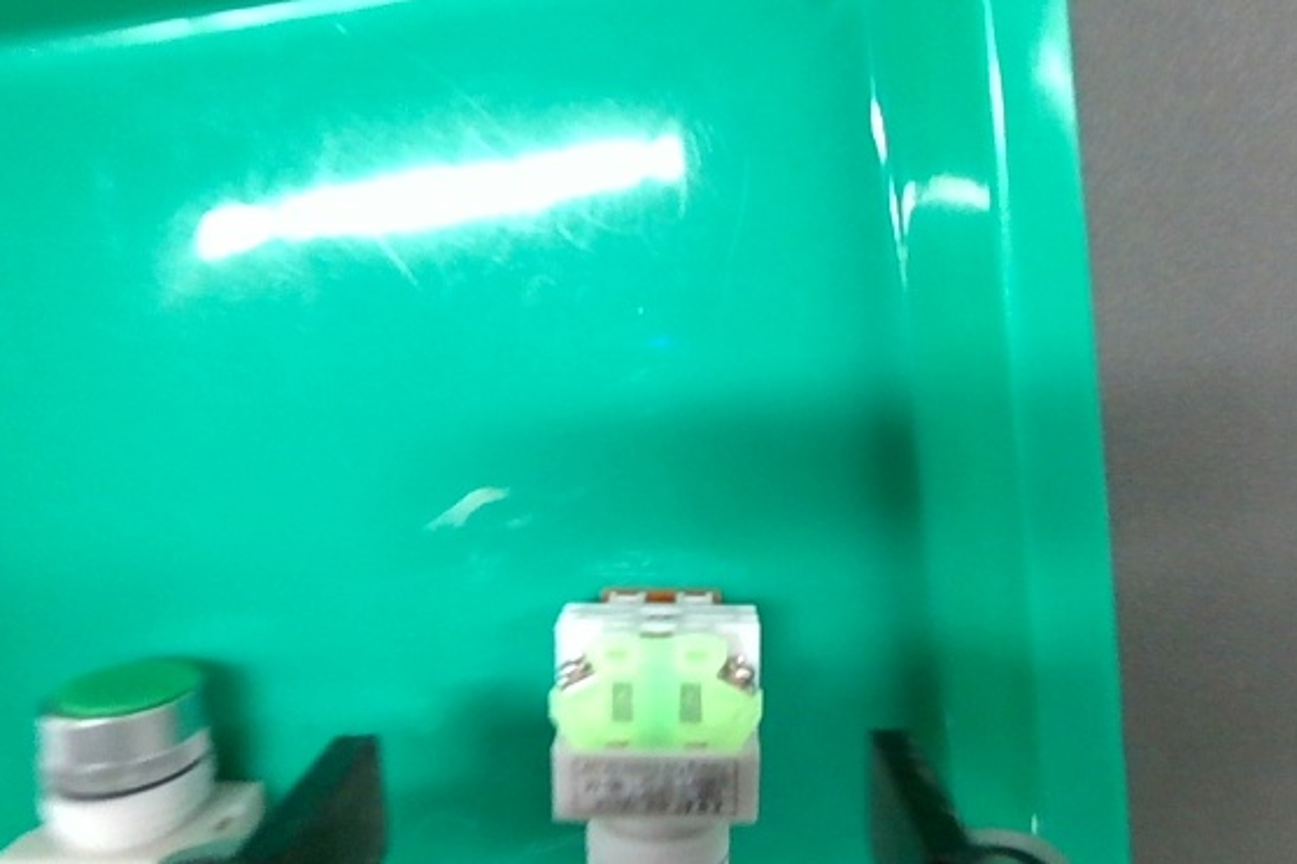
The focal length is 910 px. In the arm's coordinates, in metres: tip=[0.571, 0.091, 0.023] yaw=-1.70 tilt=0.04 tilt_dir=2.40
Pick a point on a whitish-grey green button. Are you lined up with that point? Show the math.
Whitish-grey green button: pixel (657, 755)
Spot straight below the gripper: (627, 798)
Offset right in the image ≈ 0.006 m
Offset up in the image ≈ 0.010 m
Image right, in the arm's axes = (cos(yaw), sin(yaw)) = (cos(-1.70), sin(-1.70)) = (-0.129, -0.992)
Image up, in the arm's axes = (-sin(yaw), cos(yaw)) = (0.992, -0.129)
Move = offset right * image right + offset up * image up = 0.006 * (-0.129, -0.992) + 0.010 * (0.992, -0.129) = (0.009, -0.007) m
Goal = tip + move = (0.571, 0.091) + (0.009, -0.007) = (0.580, 0.084) m
Length of the move = sqrt(0.009^2 + (-0.007)^2) = 0.011 m
Lined up (within 0.02 m)? 0.011 < 0.02, so yes
